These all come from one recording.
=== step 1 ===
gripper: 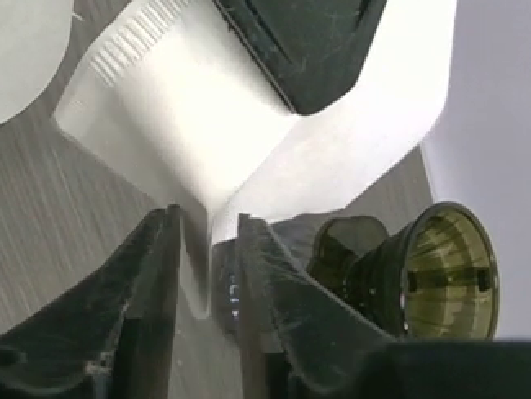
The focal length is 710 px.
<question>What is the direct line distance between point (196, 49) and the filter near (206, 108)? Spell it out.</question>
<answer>one centimetre</answer>
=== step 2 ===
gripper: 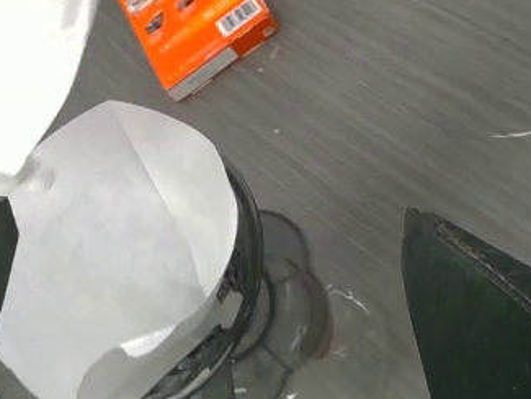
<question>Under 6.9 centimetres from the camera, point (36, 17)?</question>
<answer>no</answer>
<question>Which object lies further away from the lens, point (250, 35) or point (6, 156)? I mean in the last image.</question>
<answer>point (250, 35)</answer>
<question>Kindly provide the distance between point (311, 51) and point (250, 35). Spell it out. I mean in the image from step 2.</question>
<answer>five centimetres</answer>
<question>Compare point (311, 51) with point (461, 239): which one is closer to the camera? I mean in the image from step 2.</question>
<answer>point (461, 239)</answer>
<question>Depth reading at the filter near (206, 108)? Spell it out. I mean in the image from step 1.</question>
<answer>thirteen centimetres</answer>
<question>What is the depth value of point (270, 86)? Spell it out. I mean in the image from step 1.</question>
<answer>fourteen centimetres</answer>
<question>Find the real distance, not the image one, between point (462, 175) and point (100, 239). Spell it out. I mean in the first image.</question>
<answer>forty centimetres</answer>
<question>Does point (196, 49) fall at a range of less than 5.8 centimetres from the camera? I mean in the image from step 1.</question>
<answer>no</answer>
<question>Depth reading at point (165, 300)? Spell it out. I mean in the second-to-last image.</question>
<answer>twelve centimetres</answer>
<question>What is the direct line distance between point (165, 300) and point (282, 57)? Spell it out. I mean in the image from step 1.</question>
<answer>five centimetres</answer>
